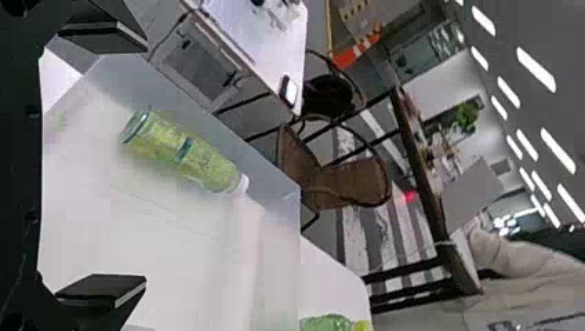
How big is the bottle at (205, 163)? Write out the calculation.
True size ≈ 18.4 cm
Endpoints: (127, 122), (248, 187)
Size in pixels = sqrt((248 - 127)^2 + (187 - 122)^2) = 137 px
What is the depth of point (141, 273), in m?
0.326
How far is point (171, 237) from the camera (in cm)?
37.3
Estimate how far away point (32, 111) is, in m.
0.084
